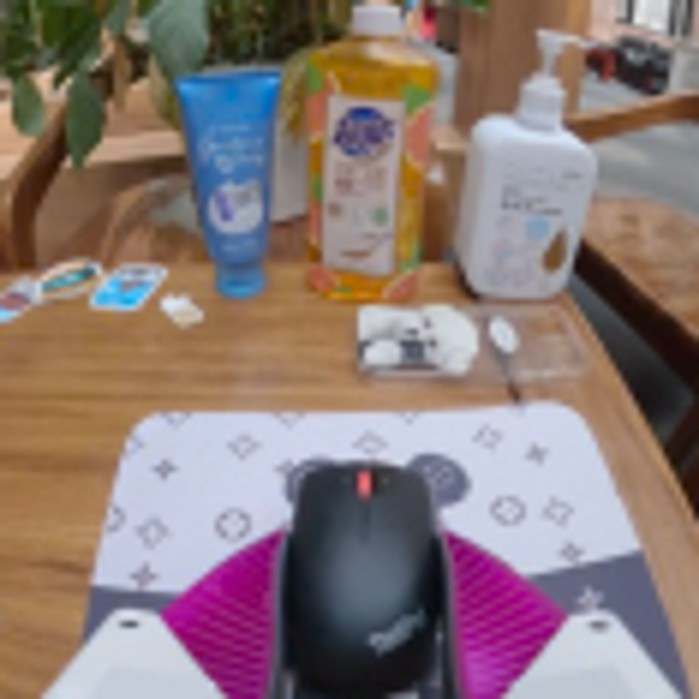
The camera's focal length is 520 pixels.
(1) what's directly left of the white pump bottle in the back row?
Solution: the bottle of amber liquid
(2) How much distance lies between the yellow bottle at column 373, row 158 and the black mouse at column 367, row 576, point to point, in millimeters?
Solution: 250 mm
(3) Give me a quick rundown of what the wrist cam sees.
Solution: A wooden table with a blue tube, a bottle of amber liquid and a white pump bottle lined up toward the back. Some small stickers or cutouts and a clear piece with a white figure lie in front of them, and a black mouse is in the foreground over a patterned mat, between the gripper's jaws. Behind the table are green leaves and wooden chairs.
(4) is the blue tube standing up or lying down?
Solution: standing upright
